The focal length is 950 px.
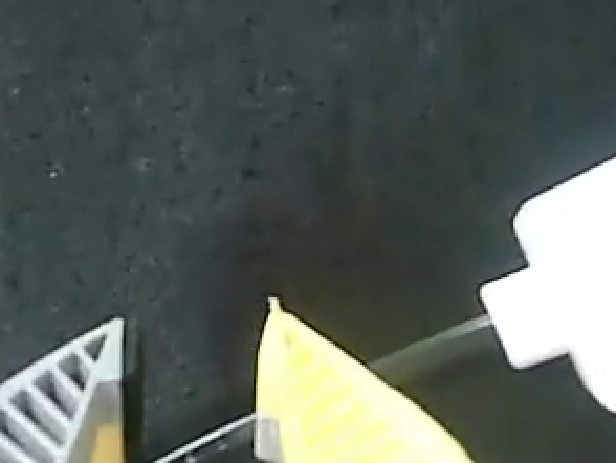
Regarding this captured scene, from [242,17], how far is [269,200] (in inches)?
1.03

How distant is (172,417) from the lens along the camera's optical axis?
140 millimetres

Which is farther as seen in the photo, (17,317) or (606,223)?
(17,317)

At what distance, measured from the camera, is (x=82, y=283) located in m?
0.140

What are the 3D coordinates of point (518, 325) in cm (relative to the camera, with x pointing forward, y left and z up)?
(12.8, -2.7, -1.2)

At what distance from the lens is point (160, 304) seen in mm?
139

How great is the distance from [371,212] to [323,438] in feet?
0.130

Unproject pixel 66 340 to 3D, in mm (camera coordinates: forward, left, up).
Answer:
(141, 36, -16)

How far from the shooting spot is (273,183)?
0.446ft

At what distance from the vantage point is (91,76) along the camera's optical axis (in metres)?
0.137

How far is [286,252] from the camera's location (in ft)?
0.448

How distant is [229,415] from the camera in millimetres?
139

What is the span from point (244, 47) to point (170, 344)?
45mm

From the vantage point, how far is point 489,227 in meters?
0.134

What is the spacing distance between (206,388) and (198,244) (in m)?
0.021

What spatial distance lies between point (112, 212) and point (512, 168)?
0.057 metres

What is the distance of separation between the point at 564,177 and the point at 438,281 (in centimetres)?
2.2

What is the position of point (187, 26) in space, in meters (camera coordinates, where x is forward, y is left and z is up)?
(0.135, 0.017, 0.029)

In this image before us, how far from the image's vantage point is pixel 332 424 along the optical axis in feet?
0.353
